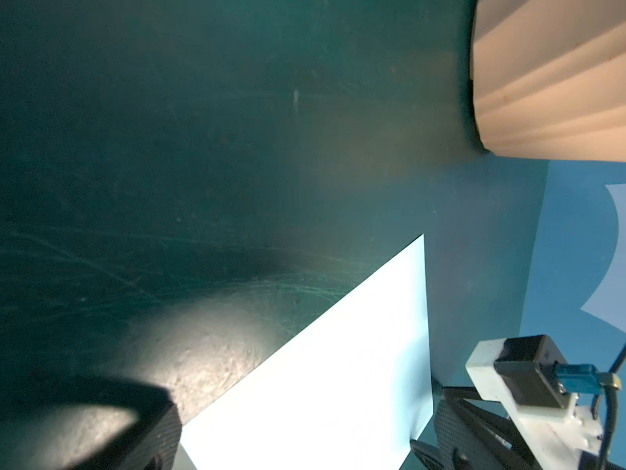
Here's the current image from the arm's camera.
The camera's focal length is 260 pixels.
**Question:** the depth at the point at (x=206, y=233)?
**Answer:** 9.4 cm.

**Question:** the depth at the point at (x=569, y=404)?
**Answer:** 14.4 cm.

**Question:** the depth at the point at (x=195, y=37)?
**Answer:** 8.5 cm.

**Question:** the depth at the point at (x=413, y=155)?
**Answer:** 17.4 cm.

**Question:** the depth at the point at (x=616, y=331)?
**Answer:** 43.9 cm.

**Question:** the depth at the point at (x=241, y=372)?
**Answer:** 11.1 cm.

